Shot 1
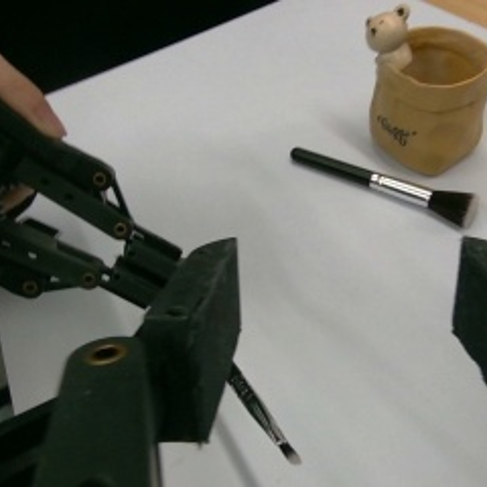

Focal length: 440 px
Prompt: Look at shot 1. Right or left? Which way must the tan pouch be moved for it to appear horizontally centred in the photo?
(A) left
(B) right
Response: A

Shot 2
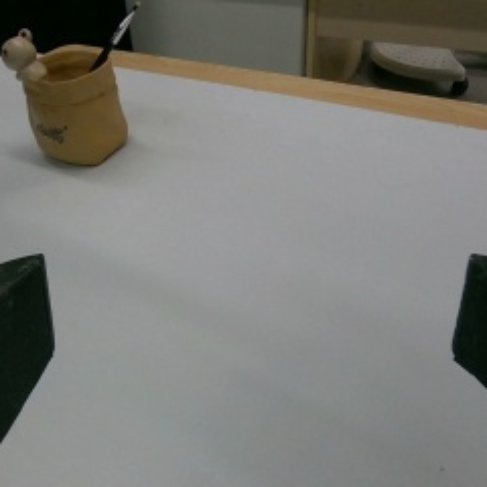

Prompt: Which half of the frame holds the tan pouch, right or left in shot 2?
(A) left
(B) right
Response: A

